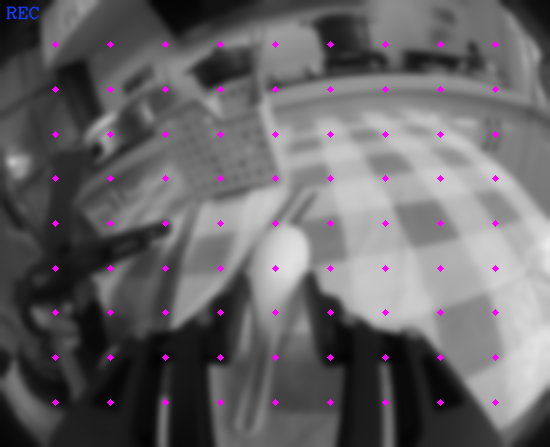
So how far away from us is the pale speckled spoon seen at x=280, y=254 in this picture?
116 millimetres
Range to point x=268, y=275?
112 millimetres
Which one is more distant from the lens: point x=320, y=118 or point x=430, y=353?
point x=320, y=118
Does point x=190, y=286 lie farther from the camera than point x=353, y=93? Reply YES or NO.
NO
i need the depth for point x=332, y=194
231 millimetres
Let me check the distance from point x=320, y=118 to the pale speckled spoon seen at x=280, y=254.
451 millimetres
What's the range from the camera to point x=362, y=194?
215 millimetres
